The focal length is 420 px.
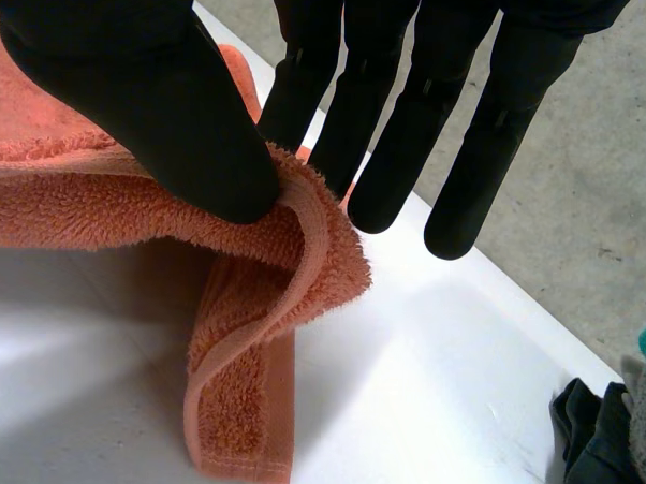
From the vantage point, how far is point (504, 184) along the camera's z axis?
59.3 cm

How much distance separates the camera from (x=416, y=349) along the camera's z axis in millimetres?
278

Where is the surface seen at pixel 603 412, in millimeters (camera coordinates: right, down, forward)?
(184, 112, 277)

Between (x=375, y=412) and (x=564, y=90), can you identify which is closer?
(x=375, y=412)

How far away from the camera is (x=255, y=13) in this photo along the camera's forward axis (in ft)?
2.411

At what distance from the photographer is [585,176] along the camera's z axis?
54.6 cm

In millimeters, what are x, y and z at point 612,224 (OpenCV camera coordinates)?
(369, -22, 540)

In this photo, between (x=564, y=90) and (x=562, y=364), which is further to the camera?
(x=564, y=90)

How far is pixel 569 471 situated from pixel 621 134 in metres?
0.444

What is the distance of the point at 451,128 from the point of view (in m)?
0.614

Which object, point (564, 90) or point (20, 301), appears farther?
point (564, 90)

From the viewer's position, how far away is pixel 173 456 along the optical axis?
5.29 inches

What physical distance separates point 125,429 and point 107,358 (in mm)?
27

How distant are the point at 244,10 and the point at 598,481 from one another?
0.801m

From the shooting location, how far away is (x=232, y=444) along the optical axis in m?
0.139

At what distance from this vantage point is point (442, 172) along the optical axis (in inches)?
24.78

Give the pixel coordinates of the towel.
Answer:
(245, 346)

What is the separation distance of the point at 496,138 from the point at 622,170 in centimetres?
51.3
